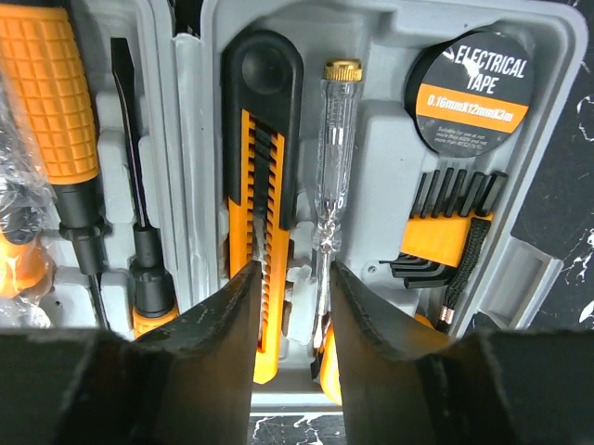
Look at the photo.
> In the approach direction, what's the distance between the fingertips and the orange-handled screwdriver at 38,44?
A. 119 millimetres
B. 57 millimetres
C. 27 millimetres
C.
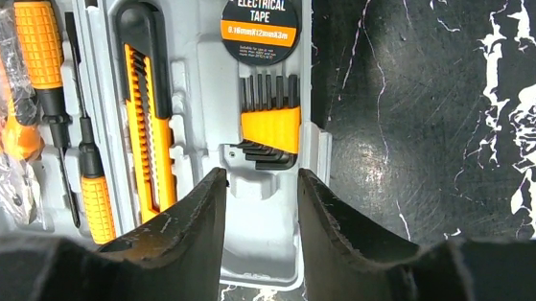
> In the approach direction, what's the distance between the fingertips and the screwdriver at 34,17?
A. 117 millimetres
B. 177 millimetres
A.
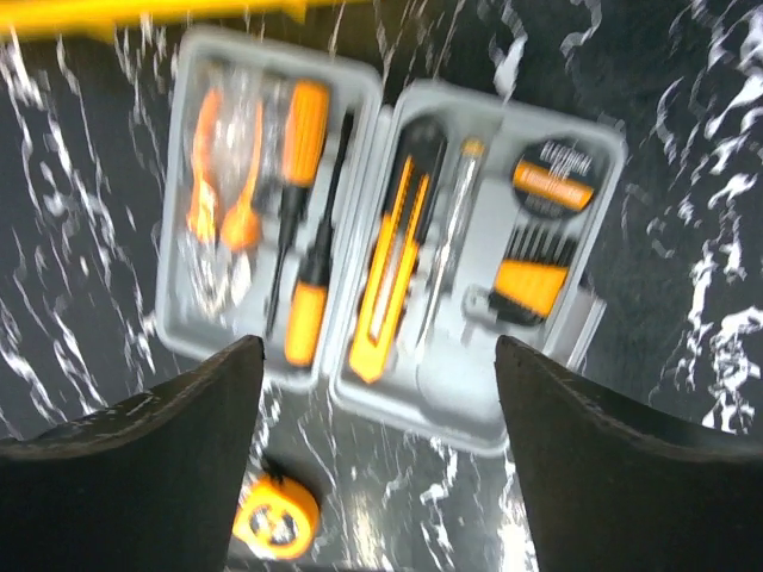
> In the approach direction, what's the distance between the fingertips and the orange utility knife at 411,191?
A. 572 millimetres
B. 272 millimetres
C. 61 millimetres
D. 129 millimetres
D.
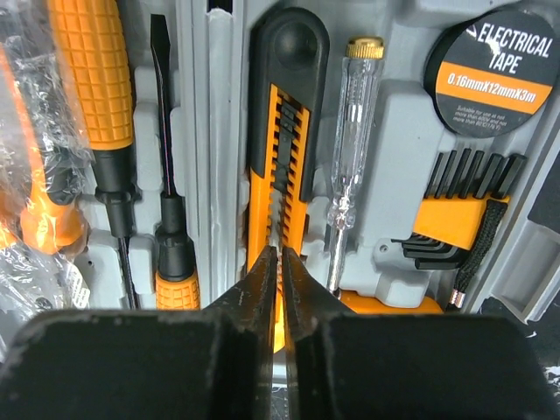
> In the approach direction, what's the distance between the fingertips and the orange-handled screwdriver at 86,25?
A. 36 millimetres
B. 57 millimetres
A.
